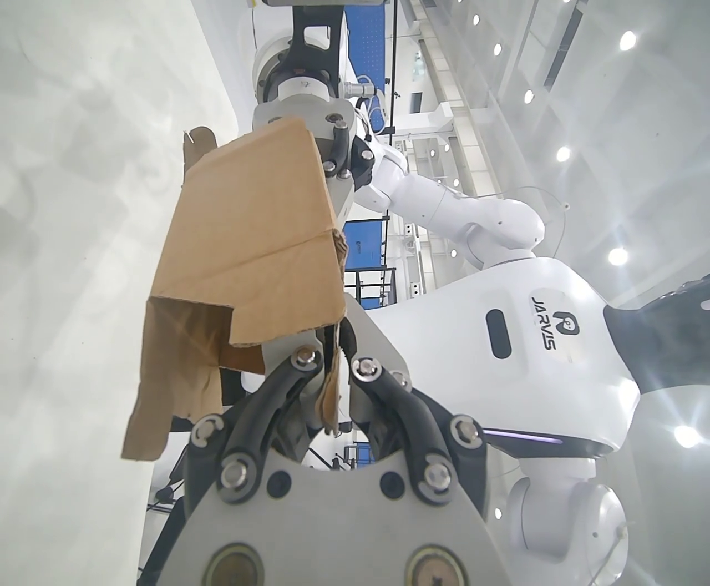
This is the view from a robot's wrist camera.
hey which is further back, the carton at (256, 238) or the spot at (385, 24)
spot at (385, 24)
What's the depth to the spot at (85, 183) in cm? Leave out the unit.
23.6
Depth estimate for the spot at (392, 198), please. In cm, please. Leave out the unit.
52.4
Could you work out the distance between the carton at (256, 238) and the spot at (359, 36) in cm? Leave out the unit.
310.4
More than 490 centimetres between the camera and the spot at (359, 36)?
no
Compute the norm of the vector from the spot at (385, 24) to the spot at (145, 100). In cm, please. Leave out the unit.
288.6
